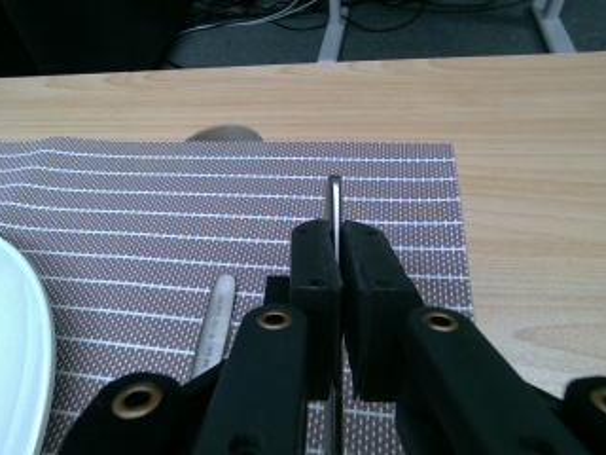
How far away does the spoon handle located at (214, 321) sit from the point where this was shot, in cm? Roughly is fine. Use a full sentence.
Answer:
The spoon handle located at (214, 321) appears at a camera distance of 15 cm.
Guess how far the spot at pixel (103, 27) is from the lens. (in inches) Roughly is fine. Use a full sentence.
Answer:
Measured from the camera, the spot at pixel (103, 27) is 49 in away.
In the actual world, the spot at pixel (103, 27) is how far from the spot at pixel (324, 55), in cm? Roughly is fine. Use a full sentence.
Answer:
The Euclidean distance from the spot at pixel (103, 27) to the spot at pixel (324, 55) measures 70 cm.
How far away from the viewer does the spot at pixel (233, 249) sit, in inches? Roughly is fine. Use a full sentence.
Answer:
Measured from the camera, the spot at pixel (233, 249) is 7 in away.
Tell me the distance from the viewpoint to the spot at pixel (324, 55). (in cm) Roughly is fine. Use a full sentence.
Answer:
Along the camera's viewing axis, the spot at pixel (324, 55) is 140 cm out.
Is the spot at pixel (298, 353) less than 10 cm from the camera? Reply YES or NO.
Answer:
YES
